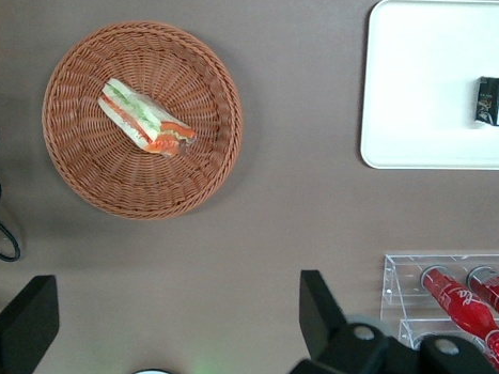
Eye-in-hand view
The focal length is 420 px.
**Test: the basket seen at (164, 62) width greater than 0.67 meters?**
Nope

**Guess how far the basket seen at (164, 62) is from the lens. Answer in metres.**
About 0.63 meters

